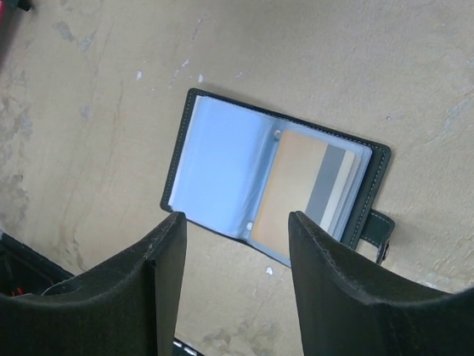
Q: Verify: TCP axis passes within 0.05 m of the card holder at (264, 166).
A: no
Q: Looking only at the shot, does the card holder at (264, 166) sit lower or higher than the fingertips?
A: higher
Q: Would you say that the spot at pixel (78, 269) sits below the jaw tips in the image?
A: yes
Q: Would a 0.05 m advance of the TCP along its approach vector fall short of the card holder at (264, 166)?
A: yes
